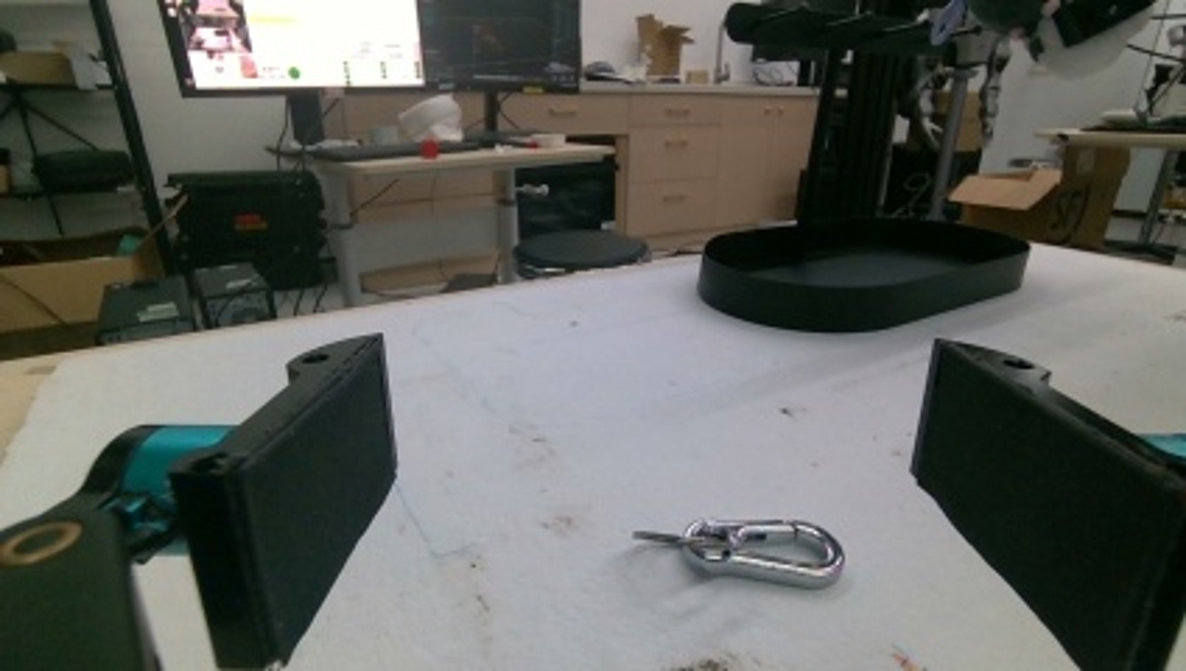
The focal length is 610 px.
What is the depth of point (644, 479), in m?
0.232
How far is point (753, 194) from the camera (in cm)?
324.0
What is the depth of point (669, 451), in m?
0.250
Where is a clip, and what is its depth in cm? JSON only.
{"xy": [756, 549], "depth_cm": 19.6}
